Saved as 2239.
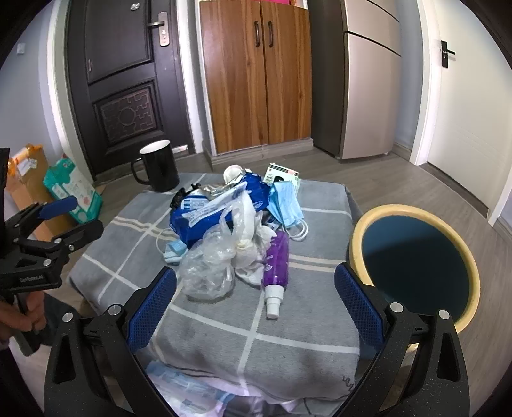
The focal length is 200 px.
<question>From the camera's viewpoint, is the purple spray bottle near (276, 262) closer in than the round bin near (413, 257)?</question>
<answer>yes</answer>
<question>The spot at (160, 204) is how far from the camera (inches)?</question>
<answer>16.3 in</answer>
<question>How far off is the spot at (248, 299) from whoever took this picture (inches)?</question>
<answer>9.1 in</answer>
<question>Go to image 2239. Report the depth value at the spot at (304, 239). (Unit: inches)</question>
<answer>12.0 in</answer>
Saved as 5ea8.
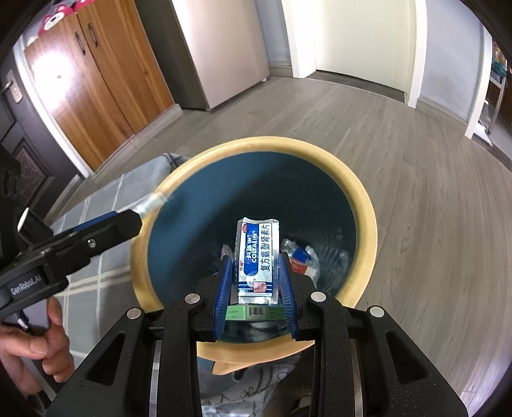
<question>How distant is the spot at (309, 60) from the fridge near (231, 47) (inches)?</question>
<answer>23.7 in</answer>
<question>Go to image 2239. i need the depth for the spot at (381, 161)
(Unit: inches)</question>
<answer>41.7 in</answer>
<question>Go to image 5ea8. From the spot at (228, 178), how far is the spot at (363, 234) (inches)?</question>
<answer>8.0 in</answer>
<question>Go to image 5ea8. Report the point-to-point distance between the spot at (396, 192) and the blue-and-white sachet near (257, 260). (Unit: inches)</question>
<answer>21.2 in</answer>
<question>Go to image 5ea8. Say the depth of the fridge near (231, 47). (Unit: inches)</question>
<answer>30.4 in</answer>
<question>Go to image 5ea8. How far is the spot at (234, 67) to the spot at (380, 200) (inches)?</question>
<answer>38.1 in</answer>
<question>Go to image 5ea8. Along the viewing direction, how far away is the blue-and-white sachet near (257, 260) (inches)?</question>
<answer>4.7 in</answer>
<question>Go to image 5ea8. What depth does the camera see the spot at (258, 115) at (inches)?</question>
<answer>32.1 in</answer>
